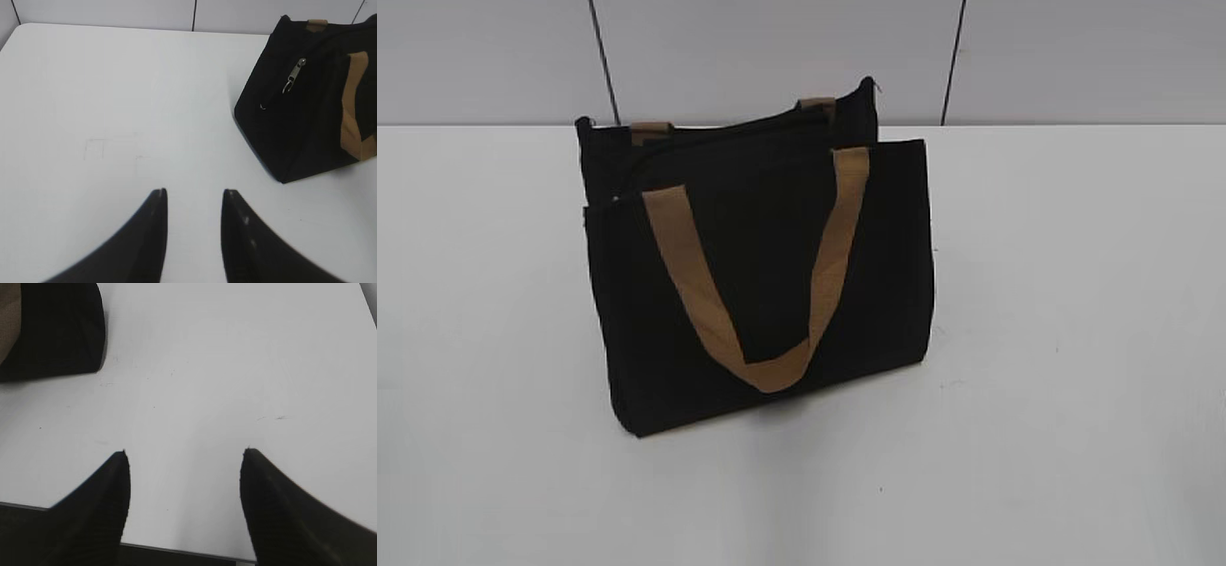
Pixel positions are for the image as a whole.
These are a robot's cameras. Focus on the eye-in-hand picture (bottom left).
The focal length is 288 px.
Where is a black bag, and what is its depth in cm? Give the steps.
Location: (59, 331)
Edge pixels: (20, 332), (105, 332)
Span in the image = 105 − 20 = 85 px
Real span ≈ 11.9 cm
Depth = focal length × real span ÷ span in the image = 288 × 11.9 ÷ 85 = 40.3 cm
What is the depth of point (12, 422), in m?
0.38
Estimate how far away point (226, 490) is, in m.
0.33
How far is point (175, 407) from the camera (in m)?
0.40
